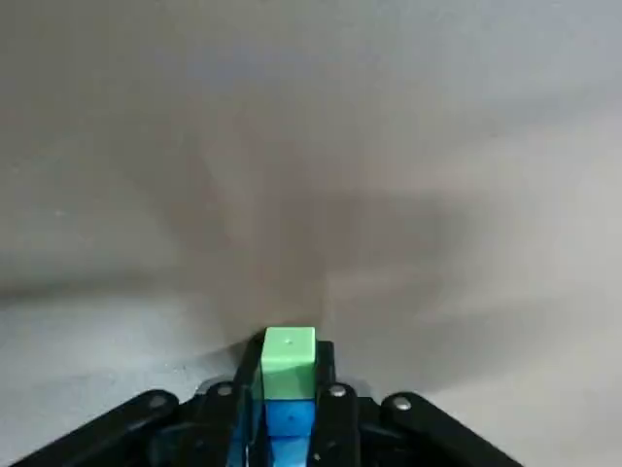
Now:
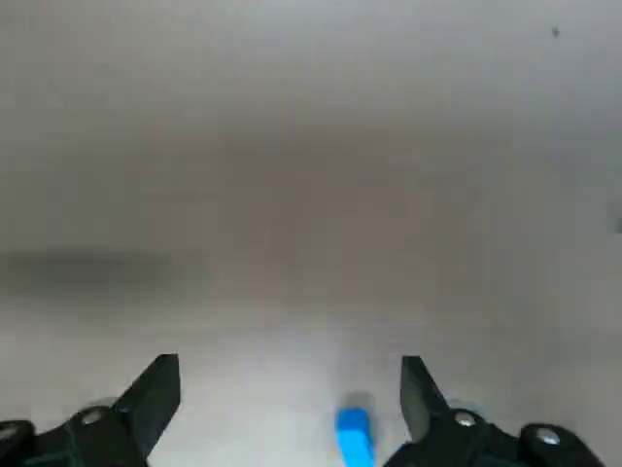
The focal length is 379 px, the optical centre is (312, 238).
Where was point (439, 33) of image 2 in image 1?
out of view
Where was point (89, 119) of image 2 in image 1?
out of view
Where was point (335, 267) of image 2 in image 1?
[137, 109]
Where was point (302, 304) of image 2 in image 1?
[87, 204]
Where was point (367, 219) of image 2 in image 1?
out of view
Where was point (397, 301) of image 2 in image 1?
[277, 168]
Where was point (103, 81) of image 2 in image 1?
out of view
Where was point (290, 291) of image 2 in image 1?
[51, 180]
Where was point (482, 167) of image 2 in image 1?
out of view
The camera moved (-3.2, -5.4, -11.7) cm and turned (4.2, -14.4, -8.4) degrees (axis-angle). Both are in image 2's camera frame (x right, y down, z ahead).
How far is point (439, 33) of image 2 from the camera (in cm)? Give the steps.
Same point in image 1: out of view, so can't triangulate
Depth by eye ≈ 19.2 cm
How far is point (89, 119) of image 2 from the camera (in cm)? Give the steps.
Same point in image 1: out of view, so can't triangulate
Depth by eye ≈ 23.1 cm
